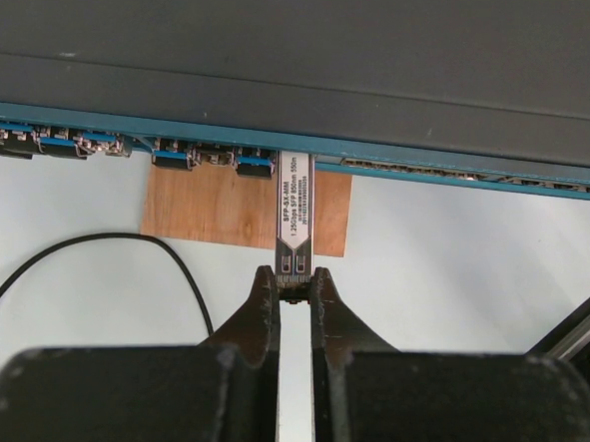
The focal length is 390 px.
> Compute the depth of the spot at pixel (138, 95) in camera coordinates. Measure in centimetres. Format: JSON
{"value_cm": 12.8}
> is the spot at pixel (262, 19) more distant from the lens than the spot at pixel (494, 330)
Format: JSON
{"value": false}
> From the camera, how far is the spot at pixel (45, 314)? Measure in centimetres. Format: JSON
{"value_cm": 41.6}
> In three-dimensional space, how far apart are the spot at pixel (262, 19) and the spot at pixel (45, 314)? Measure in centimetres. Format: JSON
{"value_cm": 41.8}
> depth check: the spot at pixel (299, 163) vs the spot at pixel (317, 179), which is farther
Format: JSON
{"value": "spot at pixel (317, 179)"}
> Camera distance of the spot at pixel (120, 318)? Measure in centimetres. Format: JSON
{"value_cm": 42.0}
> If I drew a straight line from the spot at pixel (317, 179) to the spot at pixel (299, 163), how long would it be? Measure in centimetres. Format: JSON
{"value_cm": 30.0}
